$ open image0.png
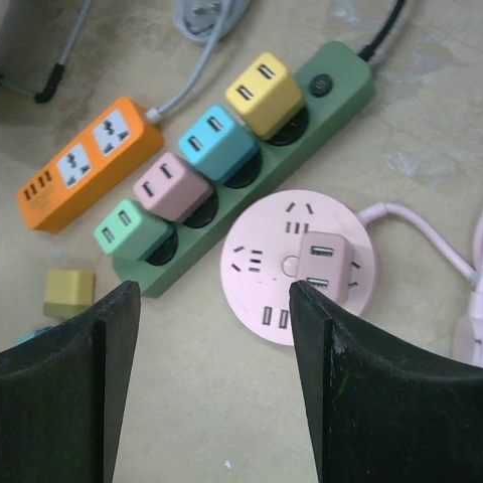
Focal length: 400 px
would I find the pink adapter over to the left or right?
right

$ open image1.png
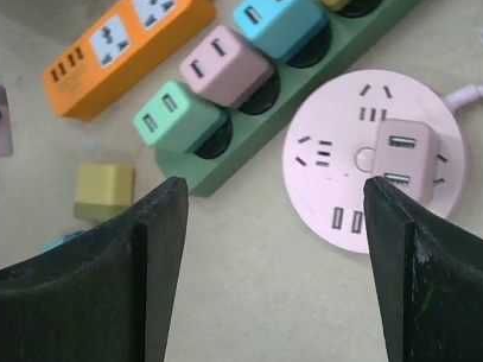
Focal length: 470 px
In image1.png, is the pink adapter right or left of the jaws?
right

